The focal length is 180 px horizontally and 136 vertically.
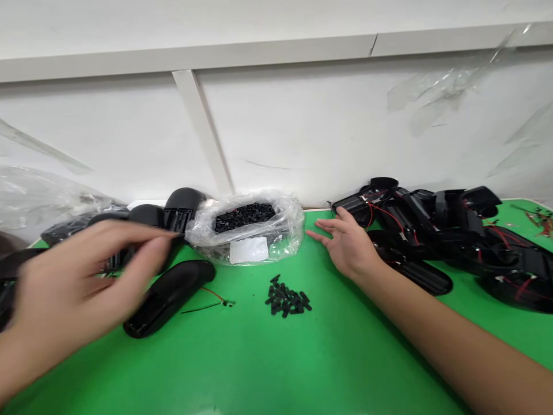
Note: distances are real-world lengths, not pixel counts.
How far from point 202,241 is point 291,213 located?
16.7 cm

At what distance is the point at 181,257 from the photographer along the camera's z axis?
0.334m

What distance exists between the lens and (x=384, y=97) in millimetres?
275

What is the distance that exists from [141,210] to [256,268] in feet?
0.813

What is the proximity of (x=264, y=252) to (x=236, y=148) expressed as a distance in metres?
0.251

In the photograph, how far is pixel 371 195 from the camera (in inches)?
15.38

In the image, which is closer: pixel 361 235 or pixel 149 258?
pixel 149 258

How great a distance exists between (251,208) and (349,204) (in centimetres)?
21.4

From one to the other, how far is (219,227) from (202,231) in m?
0.050

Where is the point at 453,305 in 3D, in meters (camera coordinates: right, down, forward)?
(0.247, 0.181, 0.261)

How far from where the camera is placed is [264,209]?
409 mm

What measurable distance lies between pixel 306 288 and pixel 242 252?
0.127 meters

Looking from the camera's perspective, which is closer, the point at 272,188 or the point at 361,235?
the point at 361,235

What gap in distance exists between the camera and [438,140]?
0.349 m

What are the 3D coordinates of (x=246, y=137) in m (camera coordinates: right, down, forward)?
(-0.050, -0.155, 0.303)

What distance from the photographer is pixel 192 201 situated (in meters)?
0.342

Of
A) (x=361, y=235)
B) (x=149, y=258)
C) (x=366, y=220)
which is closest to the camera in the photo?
(x=149, y=258)

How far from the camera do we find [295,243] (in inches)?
13.35

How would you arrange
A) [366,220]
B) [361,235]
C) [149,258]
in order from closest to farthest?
[149,258] < [361,235] < [366,220]

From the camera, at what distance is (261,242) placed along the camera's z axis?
33.2 centimetres

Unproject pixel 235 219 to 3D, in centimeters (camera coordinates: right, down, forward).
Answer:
(-8.6, 3.3, 38.1)

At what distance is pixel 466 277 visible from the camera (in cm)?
29.8
